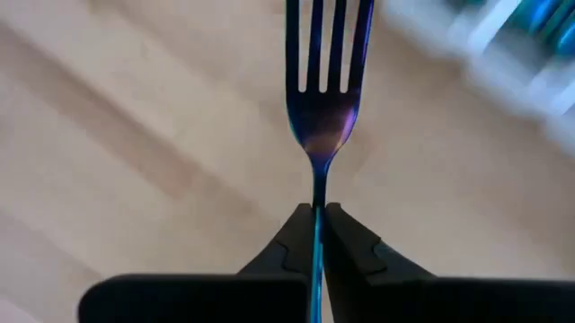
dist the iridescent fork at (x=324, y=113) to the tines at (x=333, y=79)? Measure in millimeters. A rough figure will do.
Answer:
Approx. 13 mm.
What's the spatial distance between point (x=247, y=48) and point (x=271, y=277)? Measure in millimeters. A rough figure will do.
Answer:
Approx. 144 mm.
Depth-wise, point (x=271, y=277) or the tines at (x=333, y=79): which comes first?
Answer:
Point (x=271, y=277).
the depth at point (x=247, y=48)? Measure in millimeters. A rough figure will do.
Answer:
Approx. 157 mm.
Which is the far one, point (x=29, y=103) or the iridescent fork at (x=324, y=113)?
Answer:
Point (x=29, y=103).
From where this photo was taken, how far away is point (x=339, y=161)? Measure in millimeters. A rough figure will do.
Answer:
Approx. 165 mm.
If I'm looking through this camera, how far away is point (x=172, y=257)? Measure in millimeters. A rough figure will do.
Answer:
Approx. 170 mm.
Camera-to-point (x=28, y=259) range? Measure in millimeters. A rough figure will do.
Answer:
Approx. 169 mm.
